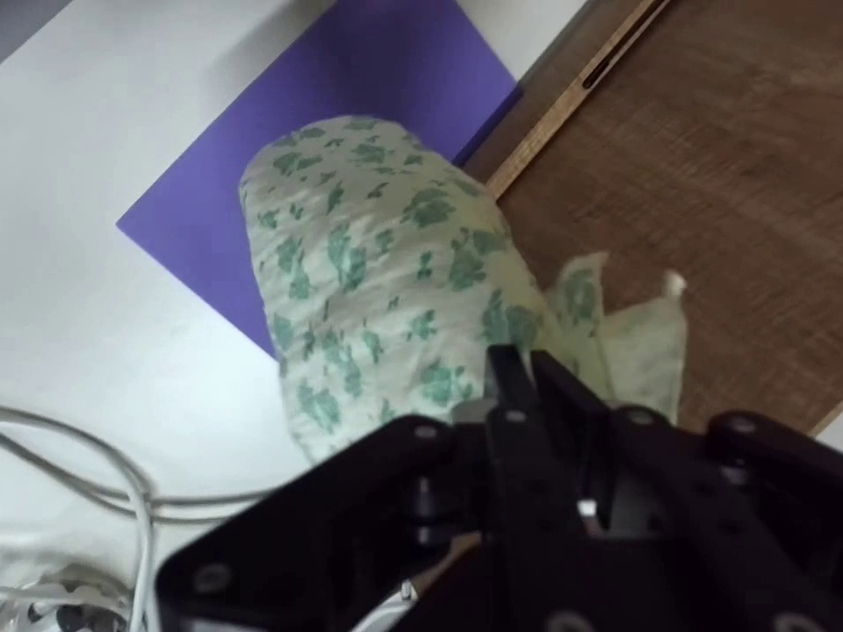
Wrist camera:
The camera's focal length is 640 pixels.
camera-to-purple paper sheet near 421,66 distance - 42.4 cm
